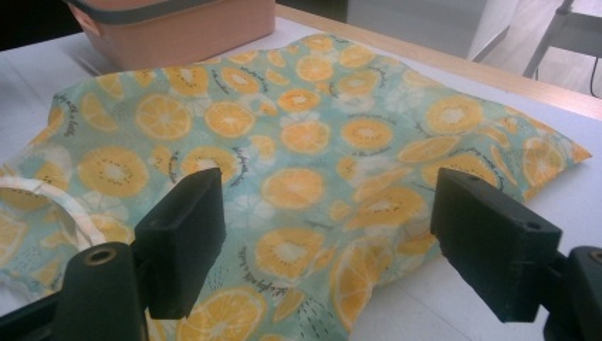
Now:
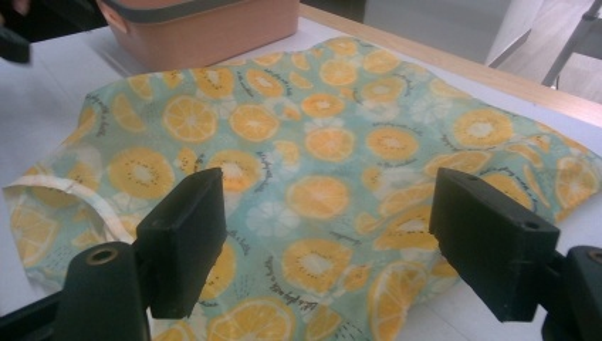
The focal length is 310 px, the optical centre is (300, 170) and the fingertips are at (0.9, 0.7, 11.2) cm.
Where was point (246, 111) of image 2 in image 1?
[221, 108]
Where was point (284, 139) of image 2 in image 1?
[260, 134]
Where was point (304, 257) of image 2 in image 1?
[278, 246]
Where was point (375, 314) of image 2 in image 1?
[338, 289]
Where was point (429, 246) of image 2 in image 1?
[393, 222]
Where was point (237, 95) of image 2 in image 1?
[212, 93]
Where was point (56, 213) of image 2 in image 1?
[25, 216]
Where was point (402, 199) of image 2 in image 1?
[375, 185]
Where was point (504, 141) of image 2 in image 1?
[474, 125]
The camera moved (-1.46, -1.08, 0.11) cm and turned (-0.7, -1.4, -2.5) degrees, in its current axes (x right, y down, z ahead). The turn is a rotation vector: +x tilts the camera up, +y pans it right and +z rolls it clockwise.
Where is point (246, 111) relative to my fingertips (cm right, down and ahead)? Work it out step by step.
Same point in image 1: (221, 108)
Lens distortion: small
Corrected for the turn = (221, 108) rotated by (0.7, 1.4, 2.5) degrees = (232, 101)
Parallax in x = 232 − 246 = -14 px
Pixels from centre = 232 − 300 = -68 px
Depth = (focal length × move right − pixels from centre × move ahead) / parallax = (310 × (-1.46) − (-68) × 0.11) / (-14) = (-452.6 − (-7.48)) / (-14) = -445.12 / (-14) = 31.8 cm
Right of the camera = (x − centre x) × depth / focal length = (246 − 300) × 31.8 / 310 = -5.5 cm
Down from the camera = (y − centre y) × depth / focal length = (111 − 170) × 31.8 / 310 = -6.1 cm
From the fingertips = (right, down, depth) − fingertips = (-5.5, -6.1, 31.8) − (0.9, 0.7, 11.2) = (-6.4, -6.8, 20.6) cm
Would the fingertips close on that exact spot? no
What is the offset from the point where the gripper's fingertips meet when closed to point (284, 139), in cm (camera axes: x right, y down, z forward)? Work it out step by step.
Same point in image 1: (260, 134)
Lens distortion: small
Corrected for the turn = (260, 134) rotated by (0.7, 1.4, 2.5) degrees = (269, 129)
Parallax in x = 269 − 284 = -15 px
Pixels from centre = 269 − 300 = -31 px
Depth = (focal length × move right − pixels from centre × move ahead) / parallax = (310 × (-1.46) − (-31) × 0.11) / (-15) = (-452.6 − (-3.41)) / (-15) = -449.19 / (-15) = 29.9 cm
Right of the camera = (x − centre x) × depth / focal length = (284 − 300) × 29.9 / 310 = -1.5 cm
Down from the camera = (y − centre y) × depth / focal length = (139 − 170) × 29.9 / 310 = -3.0 cm
From the fingertips = (right, down, depth) − fingertips = (-1.5, -3.0, 29.9) − (0.9, 0.7, 11.2) = (-2.4, -3.7, 18.7) cm
Would the fingertips close on that exact spot? no
